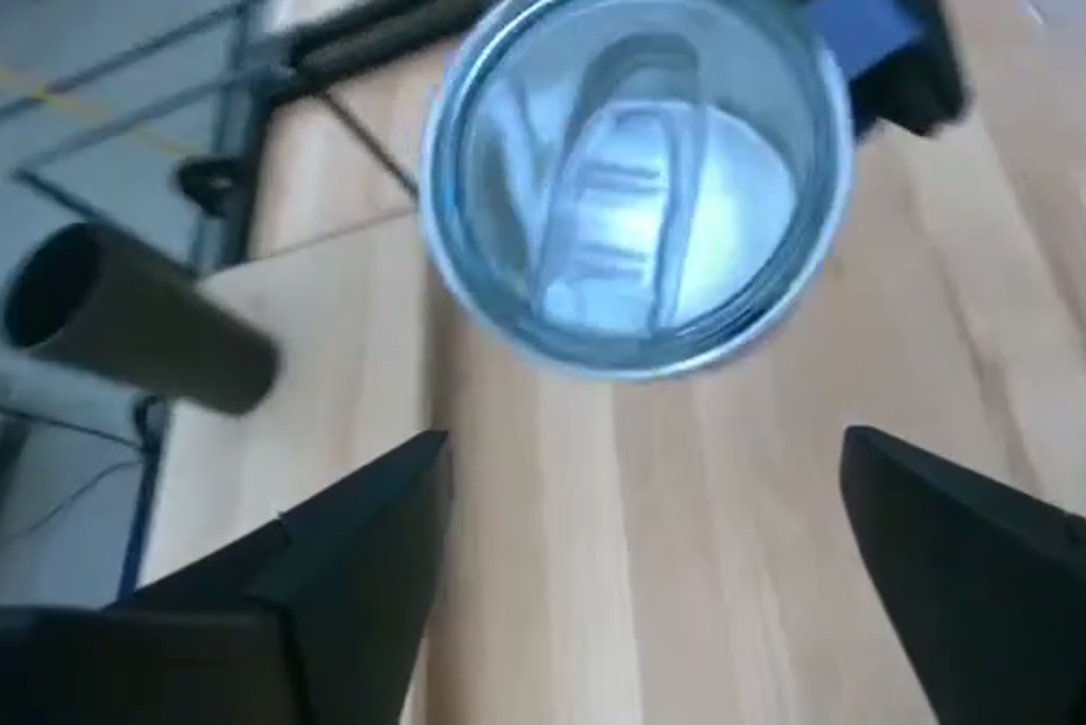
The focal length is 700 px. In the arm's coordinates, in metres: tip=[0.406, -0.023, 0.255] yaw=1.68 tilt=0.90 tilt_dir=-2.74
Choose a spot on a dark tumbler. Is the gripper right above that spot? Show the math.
Dark tumbler: pixel (109, 312)
Spot straight below the gripper: (801, 634)
Gap right in the picture ≈ -0.293 m
Gap up in the picture ≈ 0.141 m
Picture right, in the arm's axes = (cos(yaw), sin(yaw)) = (cos(1.68), sin(1.68)) = (-0.109, 0.994)
Picture up, in the arm's axes = (-sin(yaw), cos(yaw)) = (-0.994, -0.109)
Move = gap right × picture right + gap up × picture up = -0.293 × (-0.109, 0.994) + 0.141 × (-0.994, -0.109) = (-0.108, -0.307) m
New position = tip + move = (0.406, -0.023) + (-0.108, -0.307) = (0.298, -0.330) m
Distance to move = √((-0.108)² + (-0.307)²) = 0.325 m
Lined up (within 0.02 m)? 0.325 ≥ 0.02, so no
